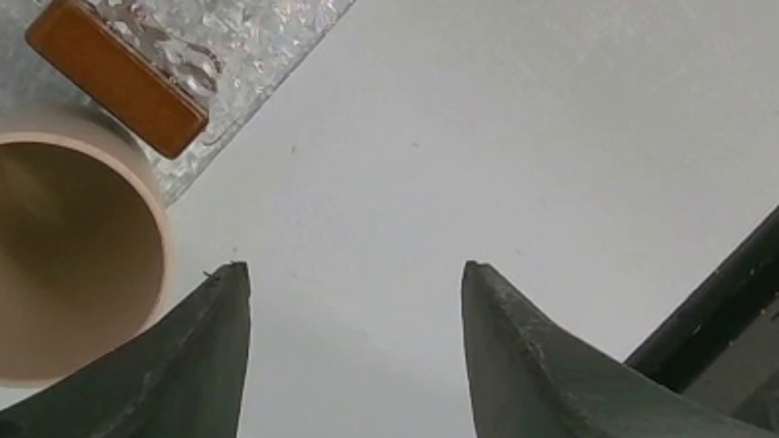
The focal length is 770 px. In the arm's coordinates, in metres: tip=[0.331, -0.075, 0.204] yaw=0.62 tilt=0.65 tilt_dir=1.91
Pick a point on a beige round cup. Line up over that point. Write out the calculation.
Beige round cup: at (28, 253)
Where the gripper would land: (271, 97)
Offset right in the picture: about -0.095 m
Offset up in the picture: about -0.047 m
Picture right, in the arm's axes = (cos(yaw), sin(yaw)) = (cos(0.62), sin(0.62)) = (0.814, 0.581)
Picture up, in the arm's axes = (-sin(yaw), cos(yaw)) = (-0.581, 0.814)
Move = offset right * picture right + offset up * picture up = -0.095 * (0.814, 0.581) + (-0.047) * (-0.581, 0.814) = (-0.050, -0.093) m
New position = tip + move = (0.331, -0.075) + (-0.050, -0.093) = (0.281, -0.168) m
Length of the move = sqrt((-0.050)^2 + (-0.093)^2) = 0.106 m
Lined up before the move (within 0.02 m)? 0.106 >= 0.02, so no
